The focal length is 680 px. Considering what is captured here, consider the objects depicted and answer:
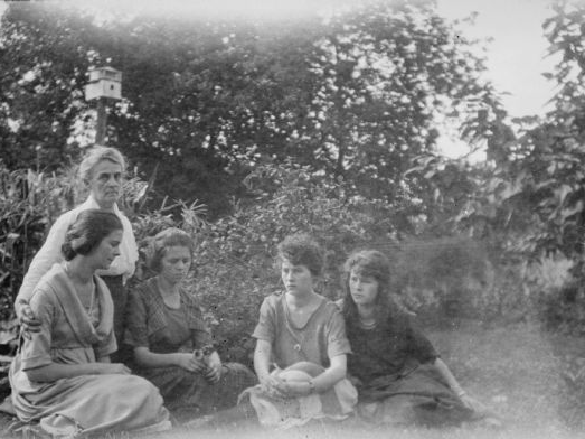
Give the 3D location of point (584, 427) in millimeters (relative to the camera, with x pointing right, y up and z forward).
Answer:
(1243, -884, 2923)

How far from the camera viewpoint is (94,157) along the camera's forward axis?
11.0 feet

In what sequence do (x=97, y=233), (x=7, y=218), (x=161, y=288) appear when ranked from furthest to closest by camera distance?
(x=7, y=218) → (x=161, y=288) → (x=97, y=233)

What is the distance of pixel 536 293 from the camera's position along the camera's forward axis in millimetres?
3695

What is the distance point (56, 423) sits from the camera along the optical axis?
2.81 metres

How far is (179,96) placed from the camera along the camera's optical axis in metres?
4.03

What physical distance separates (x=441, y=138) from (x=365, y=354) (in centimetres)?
124

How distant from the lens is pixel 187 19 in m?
3.70

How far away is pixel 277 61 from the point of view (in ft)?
12.7

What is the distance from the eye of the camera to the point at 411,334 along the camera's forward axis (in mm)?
3470

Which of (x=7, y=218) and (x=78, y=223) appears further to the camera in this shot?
(x=7, y=218)

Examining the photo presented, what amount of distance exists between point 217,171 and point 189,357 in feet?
4.19

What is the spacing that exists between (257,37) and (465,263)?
68.9 inches

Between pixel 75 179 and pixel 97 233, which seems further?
pixel 75 179

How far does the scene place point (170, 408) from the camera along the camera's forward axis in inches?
133

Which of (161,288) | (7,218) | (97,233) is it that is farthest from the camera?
(7,218)

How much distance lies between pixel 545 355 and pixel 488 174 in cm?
103

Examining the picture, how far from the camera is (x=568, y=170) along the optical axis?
10.8 feet

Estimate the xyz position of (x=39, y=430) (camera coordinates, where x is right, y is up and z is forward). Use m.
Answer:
(-1.07, -0.89, 2.84)

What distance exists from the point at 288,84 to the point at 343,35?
1.40ft

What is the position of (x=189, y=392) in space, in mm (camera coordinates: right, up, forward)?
(-515, -865, 3387)

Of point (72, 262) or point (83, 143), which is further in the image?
point (83, 143)

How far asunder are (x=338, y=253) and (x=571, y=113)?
58.8 inches
